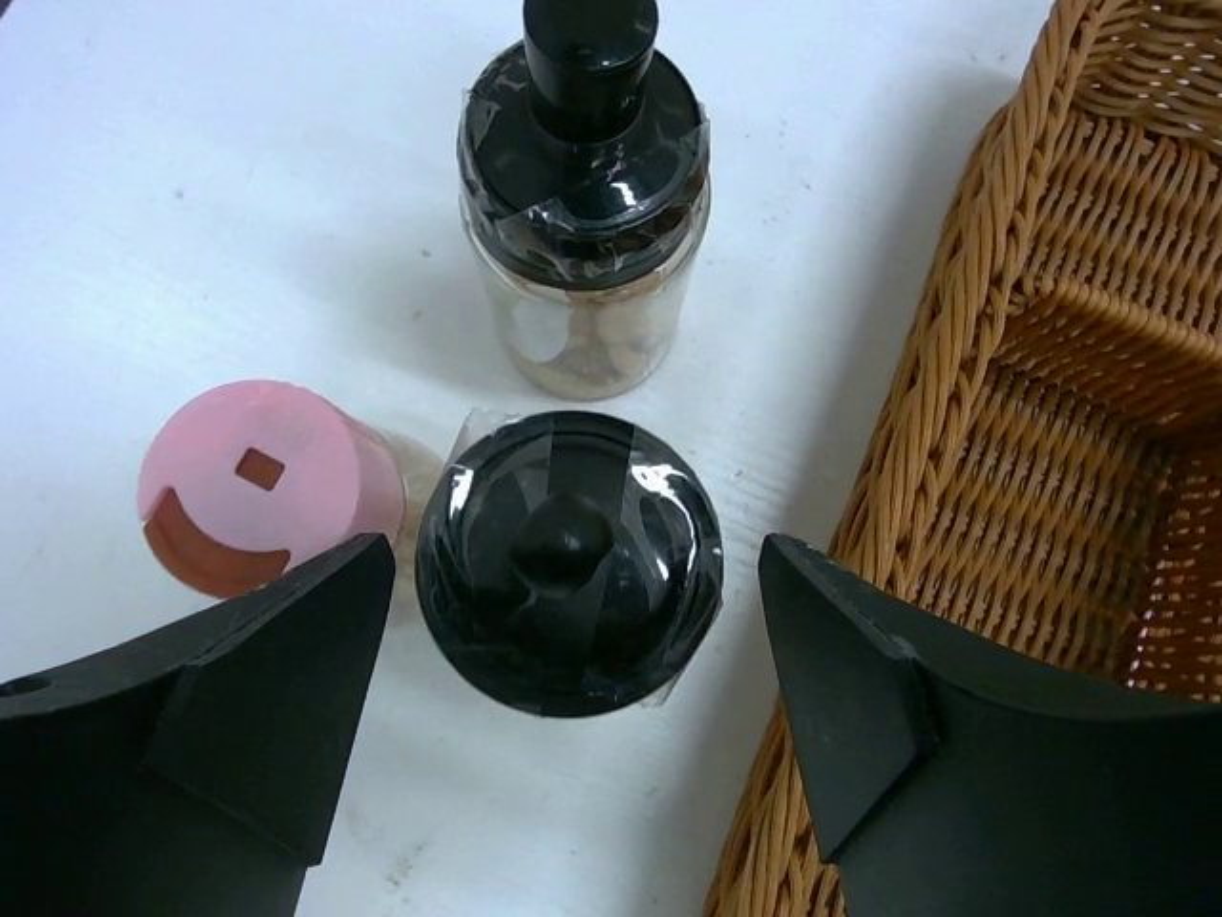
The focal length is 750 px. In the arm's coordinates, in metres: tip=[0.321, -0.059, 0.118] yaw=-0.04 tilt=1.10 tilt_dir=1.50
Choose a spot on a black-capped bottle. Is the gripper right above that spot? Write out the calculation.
Black-capped bottle: pixel (566, 621)
Where the gripper would land: (573, 551)
Error right in the image ≈ -0.001 m
Error up in the image ≈ -0.014 m
Image right, in the arm's axes = (cos(yaw), sin(yaw)) = (cos(-0.04), sin(-0.04)) = (0.999, -0.040)
Image up, in the arm's axes = (-sin(yaw), cos(yaw)) = (0.040, 0.999)
Move = error right × image right + error up × image up = -0.001 × (0.999, -0.040) + (-0.014) × (0.040, 0.999) = (-0.002, -0.014) m
New position = tip + move = (0.321, -0.059) + (-0.002, -0.014) = (0.319, -0.073) m
Length of the move = √((-0.002)² + (-0.014)²) = 0.014 m
Lined up (within 0.02 m)? 0.014 < 0.02, so yes
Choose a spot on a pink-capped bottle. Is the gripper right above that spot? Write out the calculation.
Pink-capped bottle: pixel (258, 488)
Where the gripper would land: (573, 551)
Error right in the image ≈ -0.065 m
Error up in the image ≈ 0.013 m
Image right, in the arm's axes = (cos(yaw), sin(yaw)) = (cos(-0.04), sin(-0.04)) = (0.999, -0.040)
Image up, in the arm's axes = (-sin(yaw), cos(yaw)) = (0.040, 0.999)
Move = error right × image right + error up × image up = -0.065 × (0.999, -0.040) + 0.013 × (0.040, 0.999) = (-0.064, 0.016) m
New position = tip + move = (0.321, -0.059) + (-0.064, 0.016) = (0.257, -0.043) m
Length of the move = √((-0.064)² + 0.016²) = 0.066 m
Lined up (within 0.02 m)? 0.066 ≥ 0.02, so no
